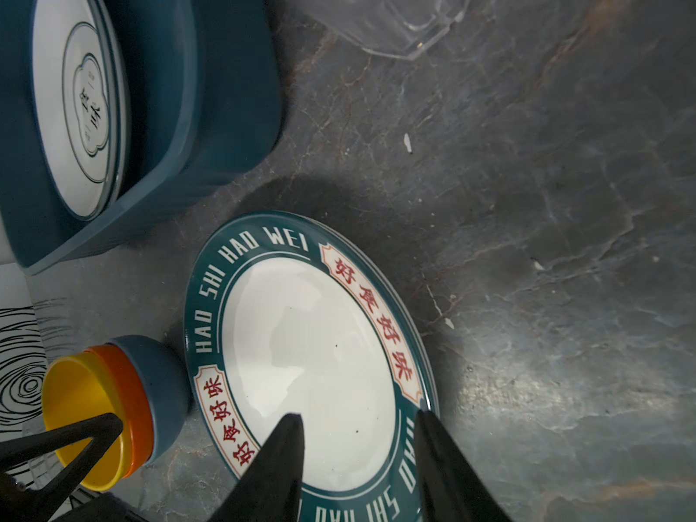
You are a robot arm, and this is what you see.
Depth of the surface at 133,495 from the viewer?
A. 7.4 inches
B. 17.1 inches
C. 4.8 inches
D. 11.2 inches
B
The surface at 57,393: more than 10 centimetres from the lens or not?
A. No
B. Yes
B
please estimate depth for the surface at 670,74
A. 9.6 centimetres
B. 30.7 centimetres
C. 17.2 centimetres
A
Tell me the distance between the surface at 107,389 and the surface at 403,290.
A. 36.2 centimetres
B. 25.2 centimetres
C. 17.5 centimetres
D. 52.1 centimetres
B
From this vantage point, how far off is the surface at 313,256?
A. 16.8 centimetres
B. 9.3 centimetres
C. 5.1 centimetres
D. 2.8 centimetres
A
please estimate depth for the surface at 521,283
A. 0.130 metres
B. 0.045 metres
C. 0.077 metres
A
